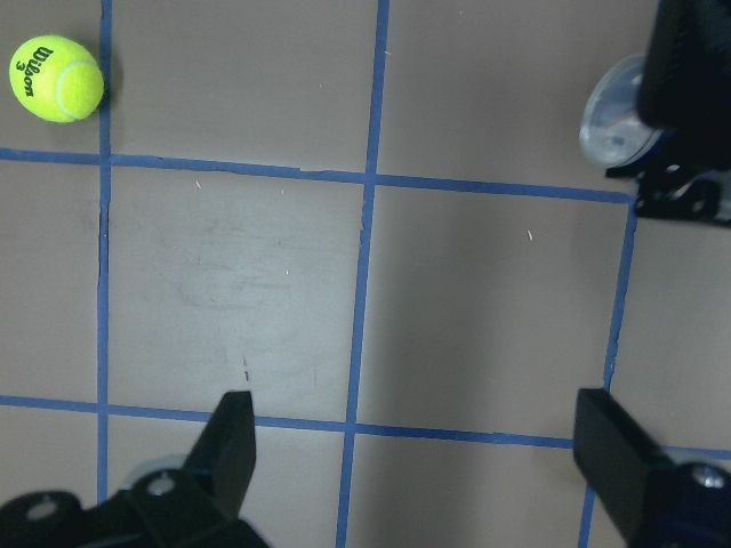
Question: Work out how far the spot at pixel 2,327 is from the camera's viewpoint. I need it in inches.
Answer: 19.8 in

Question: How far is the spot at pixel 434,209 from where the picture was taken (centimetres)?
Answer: 48.5 cm

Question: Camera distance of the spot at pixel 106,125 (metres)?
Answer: 0.475 m

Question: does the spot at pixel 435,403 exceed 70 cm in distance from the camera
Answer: No

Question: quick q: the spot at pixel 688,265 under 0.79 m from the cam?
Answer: Yes

